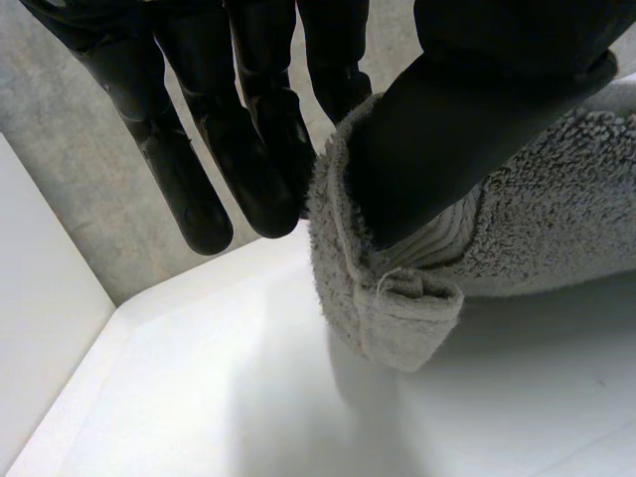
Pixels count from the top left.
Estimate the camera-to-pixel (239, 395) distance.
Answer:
11.1 in
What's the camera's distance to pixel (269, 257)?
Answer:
21.6 in
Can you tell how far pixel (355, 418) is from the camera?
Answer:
8.7 in
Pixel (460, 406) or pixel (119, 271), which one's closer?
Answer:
pixel (460, 406)
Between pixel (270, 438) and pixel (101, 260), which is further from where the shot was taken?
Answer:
pixel (101, 260)
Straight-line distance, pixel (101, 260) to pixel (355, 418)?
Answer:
22.0 in
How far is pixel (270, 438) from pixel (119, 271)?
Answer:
20.2 in
